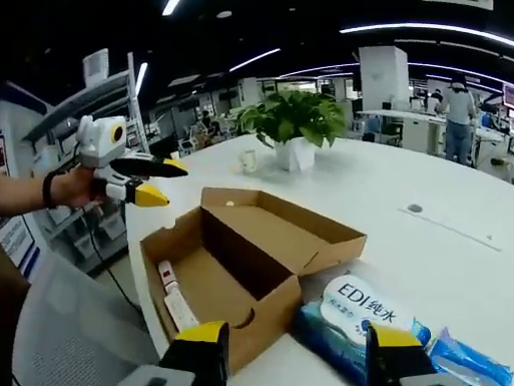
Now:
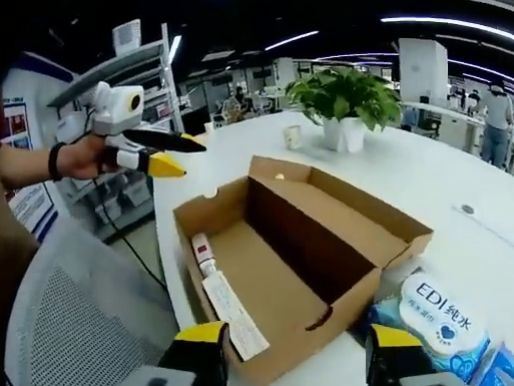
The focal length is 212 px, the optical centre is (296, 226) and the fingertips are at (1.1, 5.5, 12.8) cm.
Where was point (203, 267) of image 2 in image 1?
[168, 289]
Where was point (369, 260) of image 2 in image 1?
[288, 269]
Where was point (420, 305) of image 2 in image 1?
[341, 303]
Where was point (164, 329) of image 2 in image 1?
[140, 347]
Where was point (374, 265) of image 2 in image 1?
[291, 272]
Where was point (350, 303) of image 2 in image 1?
[271, 306]
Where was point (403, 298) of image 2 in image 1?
[324, 298]
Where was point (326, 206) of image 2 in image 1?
[266, 226]
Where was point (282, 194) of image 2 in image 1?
[225, 220]
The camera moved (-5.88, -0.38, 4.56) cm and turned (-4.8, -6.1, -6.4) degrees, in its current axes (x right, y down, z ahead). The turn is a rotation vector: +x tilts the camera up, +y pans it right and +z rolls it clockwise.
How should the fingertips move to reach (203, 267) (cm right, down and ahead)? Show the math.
Same point in image 1: (168, 289)
Lens distortion: too large to triangulate
Estimated depth ≈ 28.9 cm
Right of the camera ≈ -13.8 cm
Down from the camera ≈ 6.0 cm
Offset = (right, down, depth) - fingertips = (-13.8, 6.0, 28.9) - (1.1, 5.5, 12.8) = (-14.9, 0.5, 16.1) cm
Between the fingers? no
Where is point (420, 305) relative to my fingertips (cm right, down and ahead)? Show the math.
Same point in image 1: (341, 303)
Lens distortion: too large to triangulate
Estimated depth ≈ 17.2 cm
Right of the camera ≈ 12.1 cm
Down from the camera ≈ 7.7 cm
Offset = (right, down, depth) - fingertips = (12.1, 7.7, 17.2) - (1.1, 5.5, 12.8) = (11.0, 2.2, 4.4) cm
Between the fingers? no
